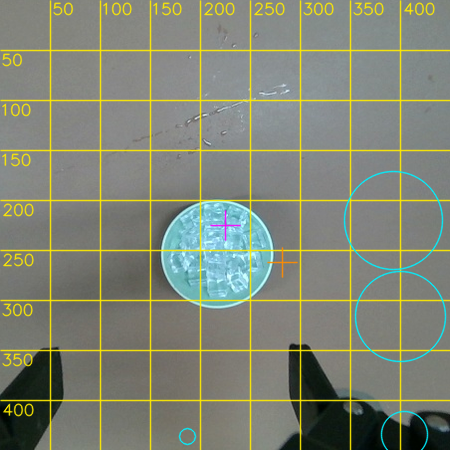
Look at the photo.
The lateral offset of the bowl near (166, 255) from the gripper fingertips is 1 inch left.
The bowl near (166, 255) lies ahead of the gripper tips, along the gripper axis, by 12 inches.
